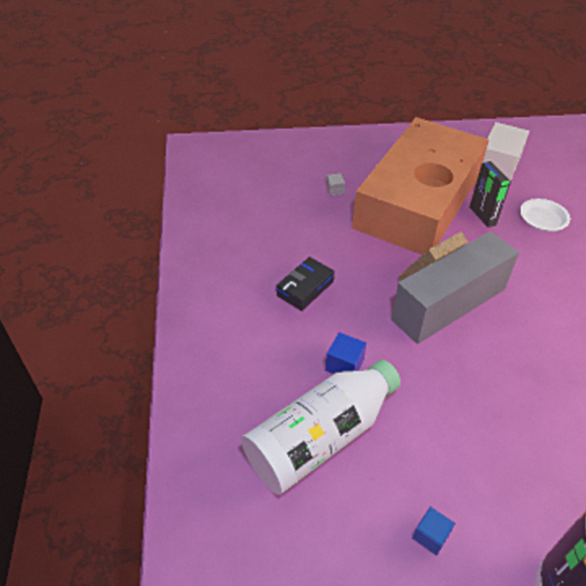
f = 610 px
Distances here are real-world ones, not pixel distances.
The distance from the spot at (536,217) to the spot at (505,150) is 9.9 cm.
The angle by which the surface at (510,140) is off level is 0°.
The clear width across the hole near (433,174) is 4.6 cm.
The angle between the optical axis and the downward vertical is 42°.
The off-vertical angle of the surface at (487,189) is 0°.
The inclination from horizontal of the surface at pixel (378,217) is 90°.
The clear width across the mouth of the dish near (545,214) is 5.1 cm.
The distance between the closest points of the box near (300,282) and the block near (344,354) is 6.0 cm.
